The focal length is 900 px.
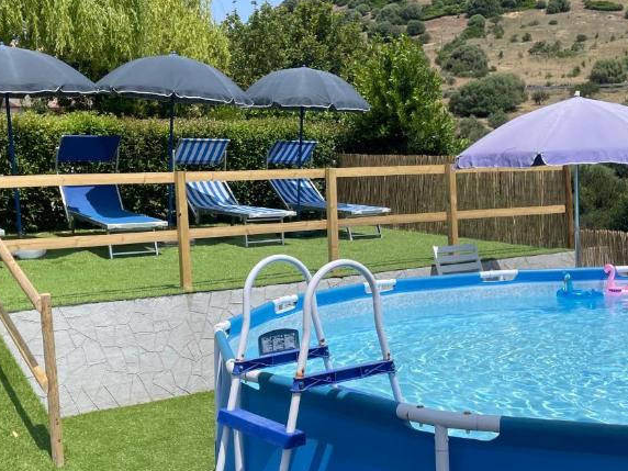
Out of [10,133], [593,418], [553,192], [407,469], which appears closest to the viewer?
[407,469]

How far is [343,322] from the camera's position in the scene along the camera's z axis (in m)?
8.00

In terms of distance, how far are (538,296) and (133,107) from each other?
12.1 metres

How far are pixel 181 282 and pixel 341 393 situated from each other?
5.19 m

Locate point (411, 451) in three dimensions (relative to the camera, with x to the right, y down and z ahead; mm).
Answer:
(324, 722, 2975)

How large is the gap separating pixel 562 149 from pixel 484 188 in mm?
4733

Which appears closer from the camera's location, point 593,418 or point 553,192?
point 593,418

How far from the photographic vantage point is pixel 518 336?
7526 millimetres

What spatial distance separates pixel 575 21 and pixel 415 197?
1693 inches

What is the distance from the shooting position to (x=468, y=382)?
6.15m

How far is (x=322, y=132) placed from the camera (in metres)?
16.2

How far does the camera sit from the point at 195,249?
11.1 meters

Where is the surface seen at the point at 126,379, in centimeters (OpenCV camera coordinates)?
(-151, 116, 718)

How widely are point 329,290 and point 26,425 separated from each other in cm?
284

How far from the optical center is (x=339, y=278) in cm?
918

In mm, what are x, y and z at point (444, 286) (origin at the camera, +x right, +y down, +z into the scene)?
(1259, 490, 8687)

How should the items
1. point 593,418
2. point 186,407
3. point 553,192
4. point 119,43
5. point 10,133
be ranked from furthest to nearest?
point 119,43 > point 553,192 > point 10,133 > point 186,407 > point 593,418

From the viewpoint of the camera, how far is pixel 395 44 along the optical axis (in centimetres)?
1684

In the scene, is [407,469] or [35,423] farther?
[35,423]

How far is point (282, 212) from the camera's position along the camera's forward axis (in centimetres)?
1179

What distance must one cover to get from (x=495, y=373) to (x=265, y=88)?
718cm

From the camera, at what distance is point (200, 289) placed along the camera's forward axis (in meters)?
8.09

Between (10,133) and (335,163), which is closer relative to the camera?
(10,133)
